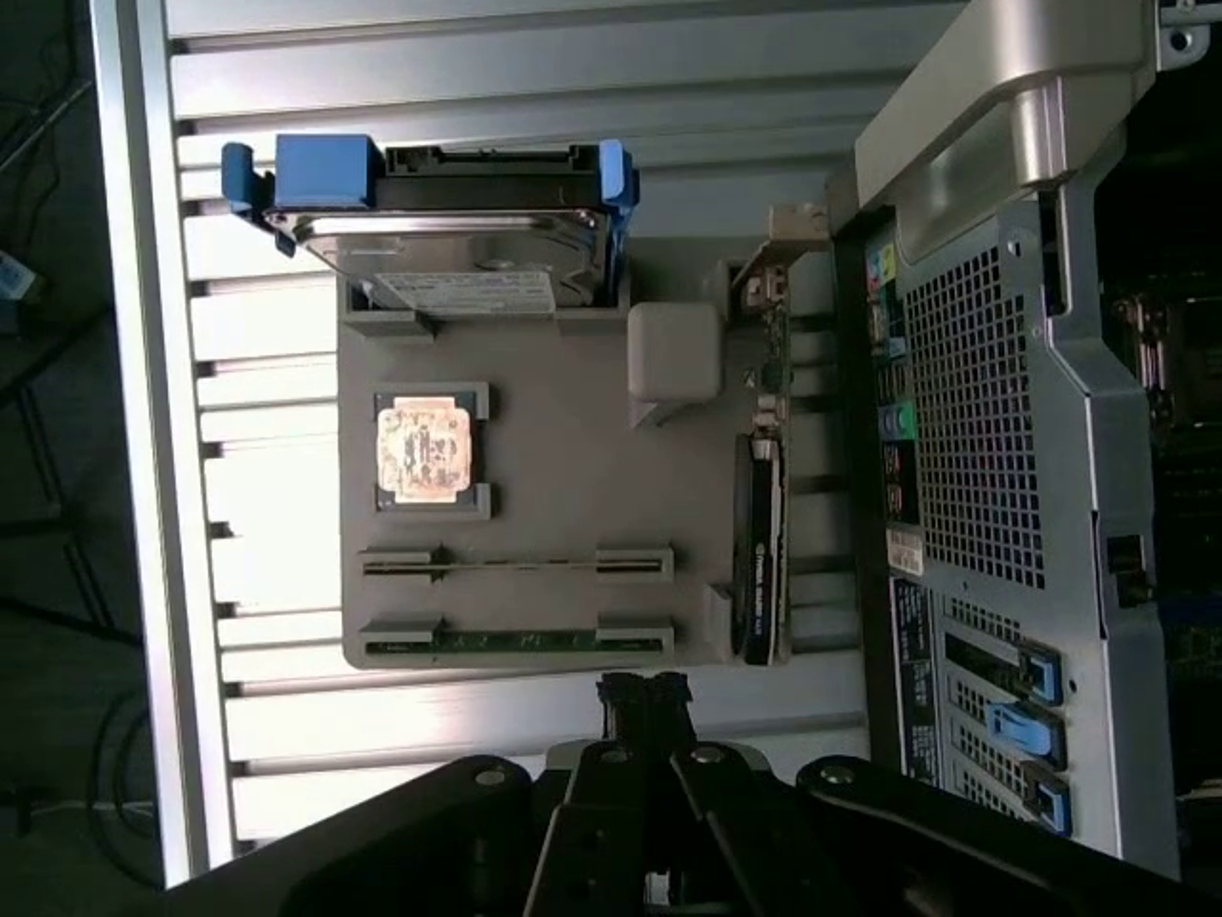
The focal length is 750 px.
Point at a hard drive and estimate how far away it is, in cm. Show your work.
Position in the image: (440, 234)
Opposite edges: (255, 224), (625, 232)
Apparent size = √((625 - 255)² + (232 - 224)²) = 370 px
True size ≈ 11.2 cm
Depth = focal length · true size / apparent size = 750 · 11.2 / 370 = 22.7 cm
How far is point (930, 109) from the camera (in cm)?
24.4
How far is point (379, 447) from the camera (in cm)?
34.4
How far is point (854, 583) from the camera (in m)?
0.368
